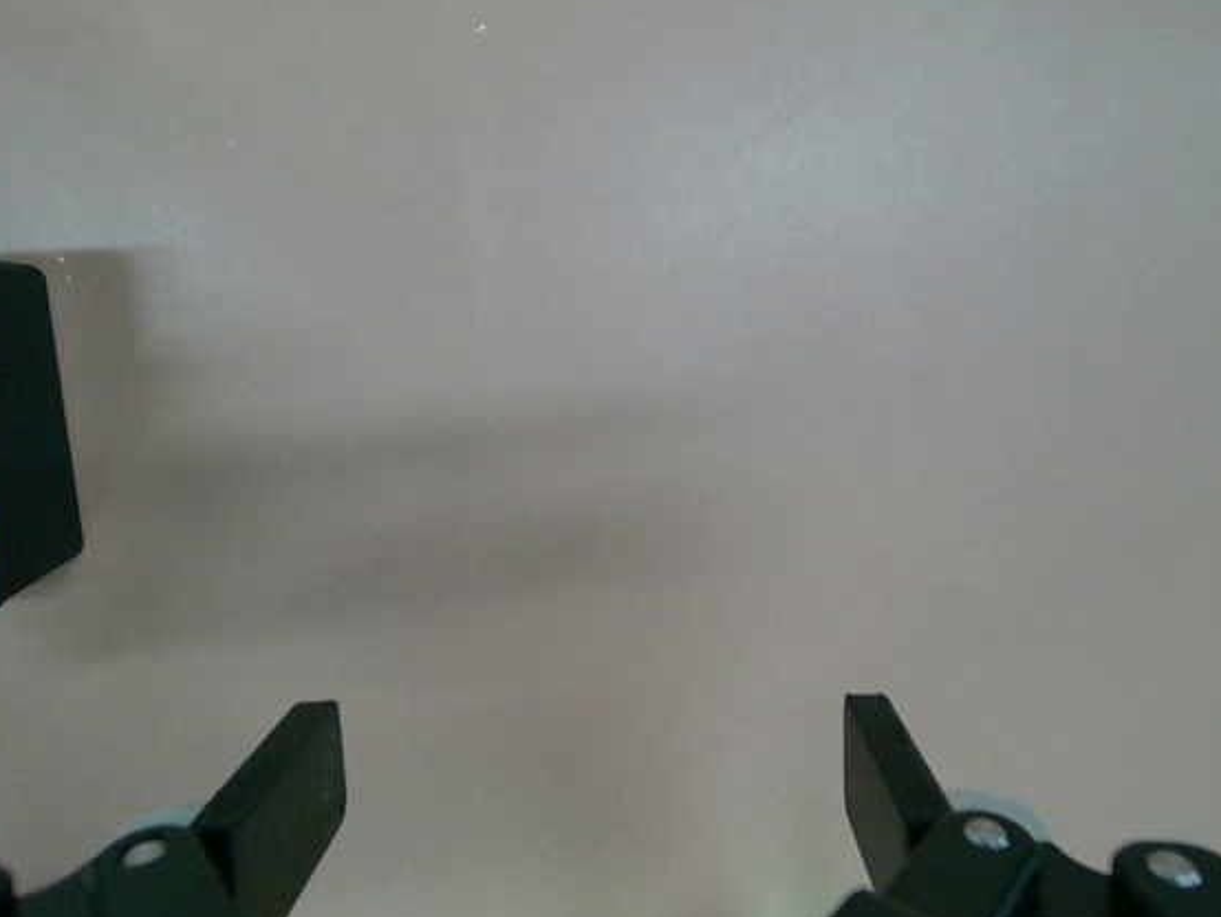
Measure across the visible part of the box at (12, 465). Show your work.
Real size: about 22.7 cm
Opposite edges: (12, 263), (12, 596)
Apparent size = 596 - 263 = 333 px
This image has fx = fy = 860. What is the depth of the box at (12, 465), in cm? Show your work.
Depth = focal length * real size / apparent size = 860 * 22.7 / 333 = 58.6 cm
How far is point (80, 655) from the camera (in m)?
0.67
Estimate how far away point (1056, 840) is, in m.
0.67
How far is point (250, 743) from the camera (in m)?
0.67
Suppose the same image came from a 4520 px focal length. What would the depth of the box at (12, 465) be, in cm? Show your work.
Depth = focal length * real size / apparent size = 4520 * 22.7 / 333 = 308.1 cm
